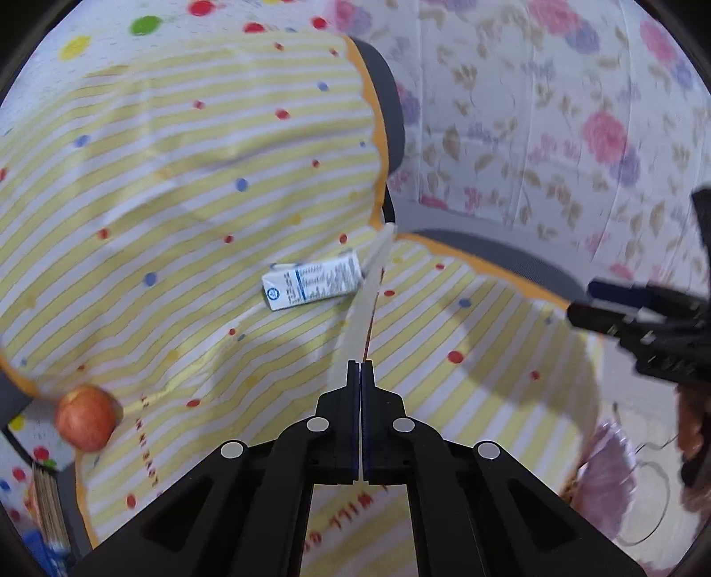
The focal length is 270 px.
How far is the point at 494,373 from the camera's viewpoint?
21.4 cm

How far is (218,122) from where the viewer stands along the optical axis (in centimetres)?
20.4

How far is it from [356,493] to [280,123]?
0.346 metres

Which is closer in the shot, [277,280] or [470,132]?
[277,280]

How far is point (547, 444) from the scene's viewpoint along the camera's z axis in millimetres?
156

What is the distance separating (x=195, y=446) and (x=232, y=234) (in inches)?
8.27

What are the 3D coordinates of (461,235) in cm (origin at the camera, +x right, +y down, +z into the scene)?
(15.9, -10.2, 39.1)

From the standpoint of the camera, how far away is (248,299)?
0.318m

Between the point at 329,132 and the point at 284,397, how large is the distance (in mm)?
300

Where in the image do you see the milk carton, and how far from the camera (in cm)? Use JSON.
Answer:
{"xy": [312, 285], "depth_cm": 30.3}

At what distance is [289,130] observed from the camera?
0.848 feet

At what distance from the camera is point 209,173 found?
217 mm

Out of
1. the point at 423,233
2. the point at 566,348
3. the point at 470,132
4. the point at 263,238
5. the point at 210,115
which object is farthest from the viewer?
the point at 470,132

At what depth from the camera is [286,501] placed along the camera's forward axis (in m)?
0.048

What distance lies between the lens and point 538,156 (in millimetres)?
399

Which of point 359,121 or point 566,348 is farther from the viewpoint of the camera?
point 359,121

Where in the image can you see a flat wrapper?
[364,302]

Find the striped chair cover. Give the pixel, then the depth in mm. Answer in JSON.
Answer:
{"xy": [177, 186], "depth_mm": 196}

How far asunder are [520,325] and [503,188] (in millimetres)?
384

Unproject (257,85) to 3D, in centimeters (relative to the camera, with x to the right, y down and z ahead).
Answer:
(-11.2, -24.1, 21.8)
